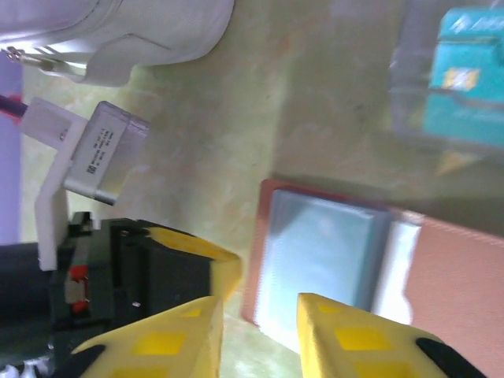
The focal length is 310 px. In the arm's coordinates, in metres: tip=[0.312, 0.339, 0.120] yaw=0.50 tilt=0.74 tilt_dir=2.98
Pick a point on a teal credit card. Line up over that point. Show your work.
Teal credit card: pixel (466, 67)
Going straight down, the gripper lands at: (355, 254)
Error right in the image ~ 0.052 m
Error up in the image ~ 0.082 m
Image right, in the arm's axes = (cos(yaw), sin(yaw)) = (cos(0.50), sin(0.50)) = (0.878, 0.479)
Image up, in the arm's axes = (-sin(yaw), cos(yaw)) = (-0.479, 0.878)
Move = error right * image right + error up * image up = 0.052 * (0.878, 0.479) + 0.082 * (-0.479, 0.878) = (0.006, 0.097) m
New position = tip + move = (0.312, 0.339) + (0.006, 0.097) = (0.318, 0.436) m
Distance to move = sqrt(0.006**2 + 0.097**2) = 0.097 m
Lined up before moving (within 0.02 m)? 0.097 >= 0.02, so no
